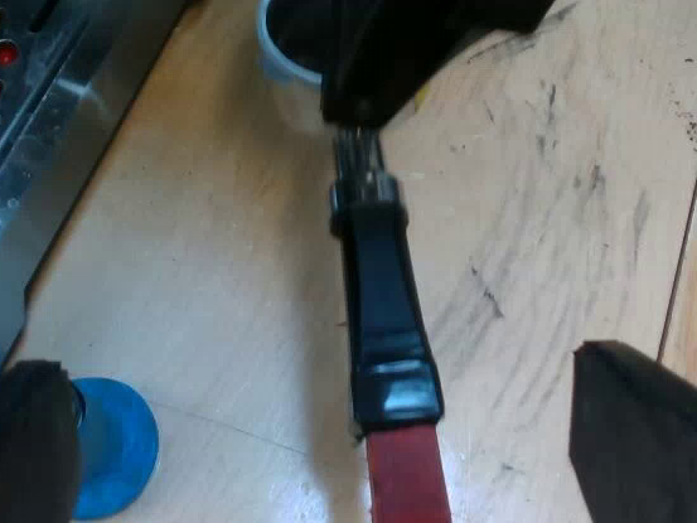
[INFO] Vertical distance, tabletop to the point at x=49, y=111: 5.3 cm
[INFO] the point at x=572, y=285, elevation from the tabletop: 0.0 cm
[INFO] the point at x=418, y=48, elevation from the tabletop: 15.3 cm
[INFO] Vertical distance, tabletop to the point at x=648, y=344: 0.0 cm
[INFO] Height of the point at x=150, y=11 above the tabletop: 3.9 cm
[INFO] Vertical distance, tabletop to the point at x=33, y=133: 5.4 cm
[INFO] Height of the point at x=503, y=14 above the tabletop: 17.4 cm
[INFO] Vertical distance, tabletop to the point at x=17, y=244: 4.1 cm
